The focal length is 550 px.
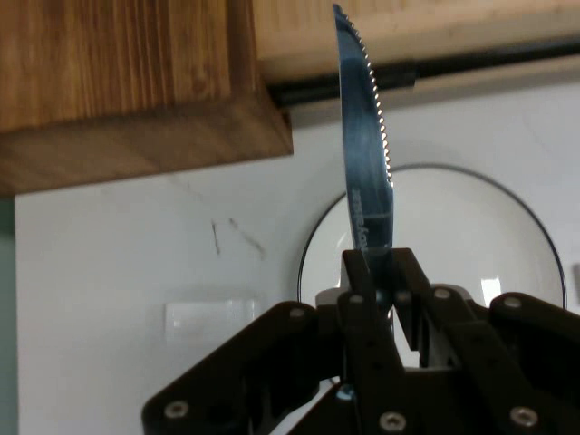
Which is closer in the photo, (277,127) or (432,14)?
(432,14)

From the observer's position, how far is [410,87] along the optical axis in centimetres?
38.7

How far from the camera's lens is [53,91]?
33.9 centimetres

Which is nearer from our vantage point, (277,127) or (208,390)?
(208,390)

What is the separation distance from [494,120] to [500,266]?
4.55 inches

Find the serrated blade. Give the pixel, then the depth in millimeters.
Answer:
(366, 154), 192 millimeters

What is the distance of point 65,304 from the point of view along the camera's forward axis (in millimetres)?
467

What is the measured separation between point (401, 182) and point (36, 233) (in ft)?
1.031

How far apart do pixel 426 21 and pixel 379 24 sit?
2.8 cm

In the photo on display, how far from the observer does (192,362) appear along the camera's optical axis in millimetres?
437

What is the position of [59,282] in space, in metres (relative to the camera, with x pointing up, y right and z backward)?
(-0.056, -0.197, -0.471)

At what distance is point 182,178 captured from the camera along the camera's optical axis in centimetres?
46.4

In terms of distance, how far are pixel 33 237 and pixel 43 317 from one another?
70 millimetres

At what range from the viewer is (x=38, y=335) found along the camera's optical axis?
46.7 centimetres

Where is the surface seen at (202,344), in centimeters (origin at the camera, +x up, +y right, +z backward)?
(-10.1, -6.9, -43.1)

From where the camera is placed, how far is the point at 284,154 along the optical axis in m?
0.448

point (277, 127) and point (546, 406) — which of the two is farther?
point (277, 127)

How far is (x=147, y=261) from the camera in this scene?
459 millimetres
